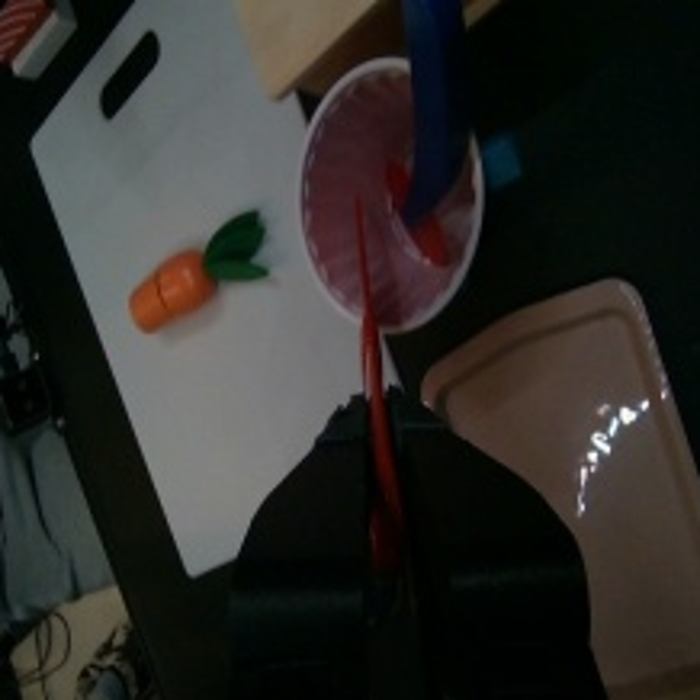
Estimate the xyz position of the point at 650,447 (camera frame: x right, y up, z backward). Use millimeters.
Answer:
(174, -43, -288)

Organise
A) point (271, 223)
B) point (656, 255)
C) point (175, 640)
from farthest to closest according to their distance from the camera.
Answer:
1. point (175, 640)
2. point (271, 223)
3. point (656, 255)

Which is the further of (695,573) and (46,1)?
(46,1)

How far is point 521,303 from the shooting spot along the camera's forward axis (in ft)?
1.024

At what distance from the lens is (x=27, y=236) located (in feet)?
1.591

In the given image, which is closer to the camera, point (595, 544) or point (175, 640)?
point (595, 544)

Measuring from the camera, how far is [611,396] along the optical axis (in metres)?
0.293

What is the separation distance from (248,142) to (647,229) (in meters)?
0.262

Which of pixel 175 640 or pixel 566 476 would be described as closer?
pixel 566 476

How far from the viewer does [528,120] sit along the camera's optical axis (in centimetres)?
29.8

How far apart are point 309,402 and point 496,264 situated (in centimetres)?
15.2

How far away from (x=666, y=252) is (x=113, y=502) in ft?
1.567

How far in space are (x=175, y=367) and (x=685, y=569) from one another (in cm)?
38.1

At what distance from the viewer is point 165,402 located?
1.437 feet

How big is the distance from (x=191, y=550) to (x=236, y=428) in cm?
10.9

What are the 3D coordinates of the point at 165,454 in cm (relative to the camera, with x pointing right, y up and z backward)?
(-16.4, -7.0, -44.6)

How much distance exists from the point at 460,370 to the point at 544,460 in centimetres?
6.7

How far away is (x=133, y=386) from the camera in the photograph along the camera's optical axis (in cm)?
45.3

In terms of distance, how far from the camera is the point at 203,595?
1.477ft

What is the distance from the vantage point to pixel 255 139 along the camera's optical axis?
0.363 m

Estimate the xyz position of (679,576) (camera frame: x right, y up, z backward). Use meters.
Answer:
(0.193, -0.100, -0.290)

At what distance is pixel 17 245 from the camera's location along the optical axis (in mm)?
492

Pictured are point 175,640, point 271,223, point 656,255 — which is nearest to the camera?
point 656,255
